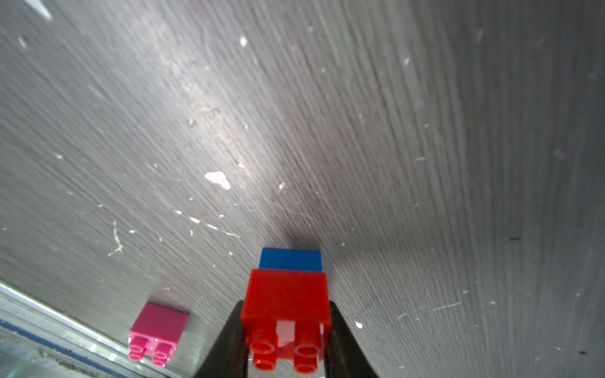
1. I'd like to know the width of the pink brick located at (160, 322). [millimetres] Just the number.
32
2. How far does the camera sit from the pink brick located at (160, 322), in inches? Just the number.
5.8
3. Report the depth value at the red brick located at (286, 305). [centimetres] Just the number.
7.9
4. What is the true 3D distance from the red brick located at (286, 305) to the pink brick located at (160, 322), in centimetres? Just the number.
12.1
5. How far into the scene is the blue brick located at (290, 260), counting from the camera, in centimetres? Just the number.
10.5
